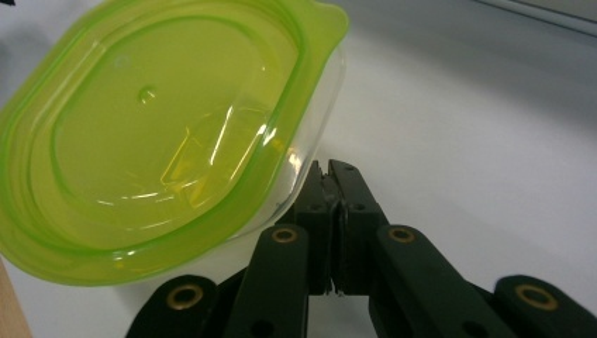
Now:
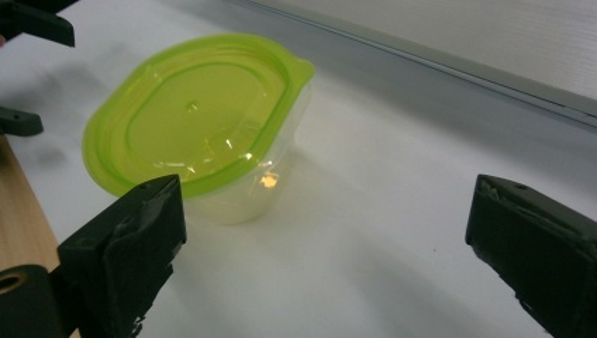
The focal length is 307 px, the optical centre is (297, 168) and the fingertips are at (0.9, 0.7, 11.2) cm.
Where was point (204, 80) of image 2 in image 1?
[166, 45]
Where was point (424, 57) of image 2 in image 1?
out of view
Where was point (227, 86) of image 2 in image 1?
[199, 53]
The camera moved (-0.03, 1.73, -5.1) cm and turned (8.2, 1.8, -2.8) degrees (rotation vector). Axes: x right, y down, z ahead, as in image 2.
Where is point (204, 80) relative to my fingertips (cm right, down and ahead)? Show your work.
Match in image 1: (166, 45)
Lens distortion: small
Without the rotation = (166, 45) rotated by (-8.2, -1.8, 2.8) degrees = (166, 86)
Parallax in x = 166 − 204 = -38 px
Pixels from centre = 166 − 297 = -131 px
Depth = (focal length × move right − pixels from centre × move ahead) / parallax = (307 × (-0.03) − (-131) × (-5.1)) / (-38) = (-9.21 − 668.1) / (-38) = -677.31 / (-38) = 17.8 cm
Right of the camera = (x − centre x) × depth / focal length = (204 − 297) × 17.8 / 307 = -5.4 cm
Down from the camera = (y − centre y) × depth / focal length = (80 − 168) × 17.8 / 307 = -5.1 cm
Offset = (right, down, depth) − fingertips = (-5.4, -5.1, 17.8) − (0.9, 0.7, 11.2) = (-6.3, -5.8, 6.6) cm
Between the fingers? no
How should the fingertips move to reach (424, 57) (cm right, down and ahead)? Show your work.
Match in image 1: out of view, so can't triangulate
Estimated depth ≈ 20.4 cm
Right of the camera = (x − centre x) × depth / focal length = (424 − 297) × 20.4 / 307 = 8.4 cm
Down from the camera = (y − centre y) × depth / focal length = (57 − 168) × 20.4 / 307 = -7.4 cm
Offset = (right, down, depth) − fingertips = (8.4, -7.4, 20.4) − (0.9, 0.7, 11.2) = (7.5, -8.1, 9.2) cm
Between the fingers? no
